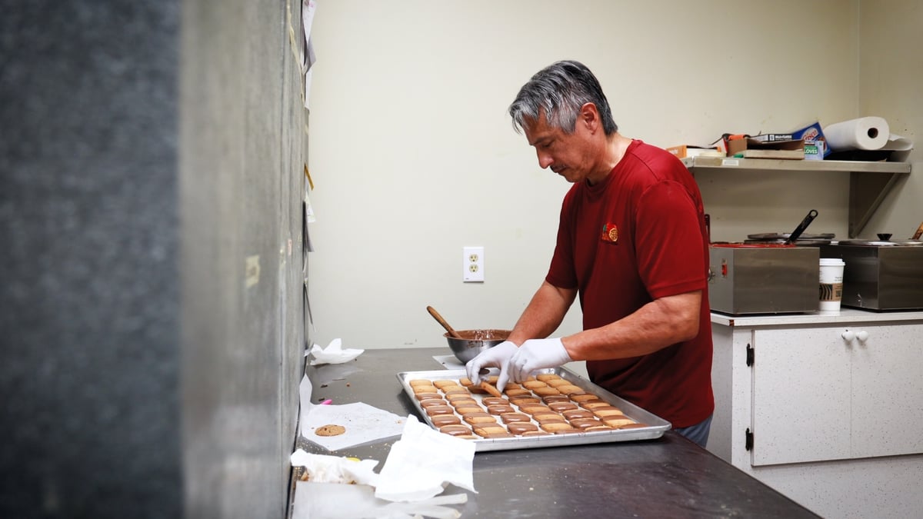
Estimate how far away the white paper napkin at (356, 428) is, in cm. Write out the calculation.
Edges: (301, 429), (404, 423)
Physical span ≈ 22.8 cm
Span in the image = √((404 − 301)² + (429 − 423)²) = 103 px
Focal length ≈ 610 px
Depth = focal length × physical span / span in the image = 610 × 22.8 / 103 = 135.0 cm
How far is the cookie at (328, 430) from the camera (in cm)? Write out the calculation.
Edges: (314, 430), (345, 430)
Physical span ≈ 6.5 cm
Span in the image = 345 − 314 = 31 px
Depth = focal length × physical span / span in the image = 610 × 6.5 / 31 = 127.9 cm
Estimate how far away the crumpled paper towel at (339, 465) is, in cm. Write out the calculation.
Edges: (290, 461), (377, 475)
Physical span ≈ 14.2 cm
Span in the image = √((377 − 290)² + (475 − 461)²) = 88 px
Depth = focal length × physical span / span in the image = 610 × 14.2 / 88 = 98.4 cm
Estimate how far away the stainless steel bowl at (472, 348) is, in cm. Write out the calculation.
Edges: (447, 343), (510, 332)
Physical span ≈ 20.1 cm
Span in the image = √((510 − 447)² + (343 − 332)²) = 64 px
Depth = focal length × physical span / span in the image = 610 × 20.1 / 64 = 191.6 cm
